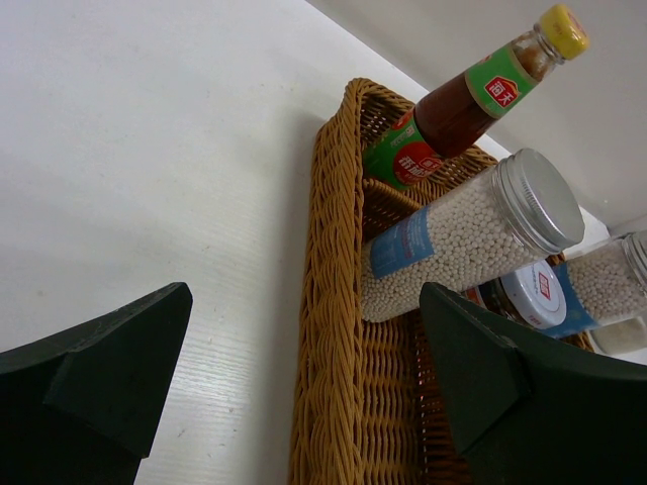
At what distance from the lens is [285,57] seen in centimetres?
39.9

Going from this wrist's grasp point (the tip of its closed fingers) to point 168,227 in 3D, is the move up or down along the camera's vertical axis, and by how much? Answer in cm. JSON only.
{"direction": "up", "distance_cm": 2.9}

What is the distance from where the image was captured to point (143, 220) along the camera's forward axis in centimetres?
24.1

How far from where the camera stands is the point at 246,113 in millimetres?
332

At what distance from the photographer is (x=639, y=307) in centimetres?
28.6

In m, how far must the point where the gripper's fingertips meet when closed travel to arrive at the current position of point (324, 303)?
0.10

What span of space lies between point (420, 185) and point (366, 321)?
0.20 meters

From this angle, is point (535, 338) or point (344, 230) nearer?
point (535, 338)

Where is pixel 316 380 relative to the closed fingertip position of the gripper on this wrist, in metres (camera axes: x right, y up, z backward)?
(0.005, -0.060, -0.079)

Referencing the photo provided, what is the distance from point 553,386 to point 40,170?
0.843 feet

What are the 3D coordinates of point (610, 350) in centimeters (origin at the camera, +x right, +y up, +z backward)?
(39.6, -13.8, -52.5)

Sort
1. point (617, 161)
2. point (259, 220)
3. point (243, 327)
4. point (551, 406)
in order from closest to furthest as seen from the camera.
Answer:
point (551, 406) < point (243, 327) < point (259, 220) < point (617, 161)

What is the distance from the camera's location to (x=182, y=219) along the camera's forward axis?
0.838ft

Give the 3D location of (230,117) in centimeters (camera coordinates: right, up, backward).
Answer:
(-6.9, 10.6, -31.9)

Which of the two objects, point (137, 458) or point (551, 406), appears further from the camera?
point (137, 458)

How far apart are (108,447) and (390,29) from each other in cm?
56.5

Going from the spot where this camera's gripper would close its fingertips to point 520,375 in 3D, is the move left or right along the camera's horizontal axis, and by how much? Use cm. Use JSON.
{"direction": "right", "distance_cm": 4.5}

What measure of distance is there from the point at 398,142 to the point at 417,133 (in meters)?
0.02

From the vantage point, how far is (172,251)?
243 millimetres

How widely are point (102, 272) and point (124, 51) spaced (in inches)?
6.93

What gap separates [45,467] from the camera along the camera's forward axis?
2.98 inches

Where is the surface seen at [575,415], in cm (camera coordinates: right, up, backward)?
(4.0, -2.6, -6.0)

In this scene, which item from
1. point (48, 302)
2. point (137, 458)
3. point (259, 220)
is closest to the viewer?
point (137, 458)

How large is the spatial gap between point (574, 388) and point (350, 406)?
14.7 centimetres

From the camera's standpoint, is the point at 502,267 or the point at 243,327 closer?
the point at 502,267

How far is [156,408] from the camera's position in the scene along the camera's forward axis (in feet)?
0.40

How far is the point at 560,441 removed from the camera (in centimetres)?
6.5
